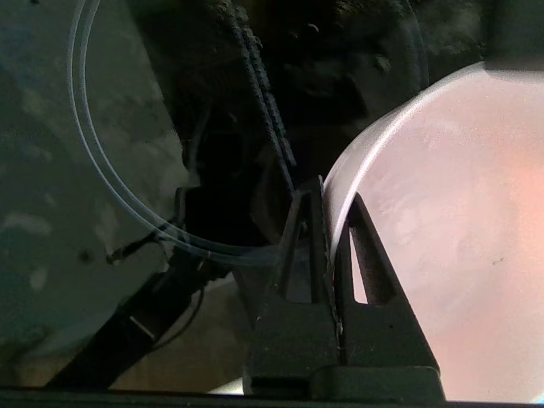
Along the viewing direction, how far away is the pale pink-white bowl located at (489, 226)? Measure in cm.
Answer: It's roughly 16.7 cm from the lens.
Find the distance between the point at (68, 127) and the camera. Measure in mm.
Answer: Roughly 182 mm.
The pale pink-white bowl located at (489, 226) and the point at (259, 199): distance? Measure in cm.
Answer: It's about 11.4 cm.
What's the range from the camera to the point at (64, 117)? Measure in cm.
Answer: Approximately 18.2 cm.
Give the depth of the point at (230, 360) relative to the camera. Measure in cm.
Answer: It's roughly 20.8 cm from the lens.
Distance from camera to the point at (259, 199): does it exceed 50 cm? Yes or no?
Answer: No.
